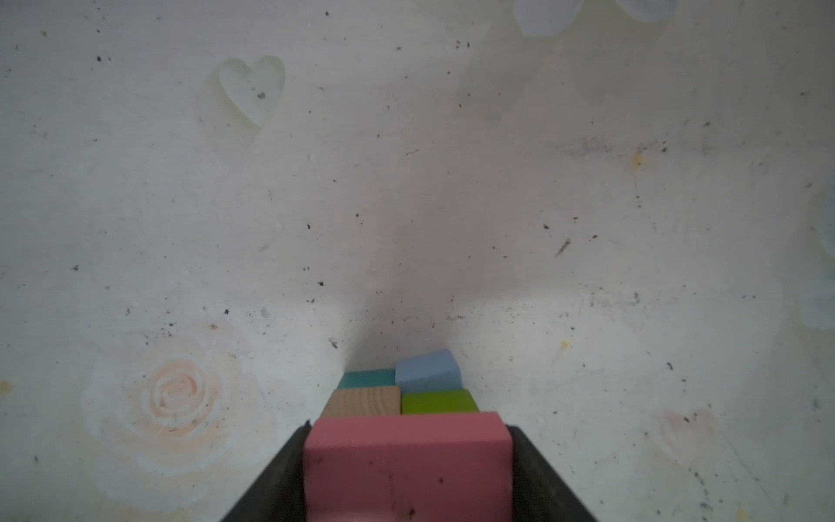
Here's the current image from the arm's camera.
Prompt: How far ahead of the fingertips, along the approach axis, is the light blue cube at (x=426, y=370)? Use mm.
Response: around 42 mm

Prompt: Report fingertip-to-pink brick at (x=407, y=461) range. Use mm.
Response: around 10 mm

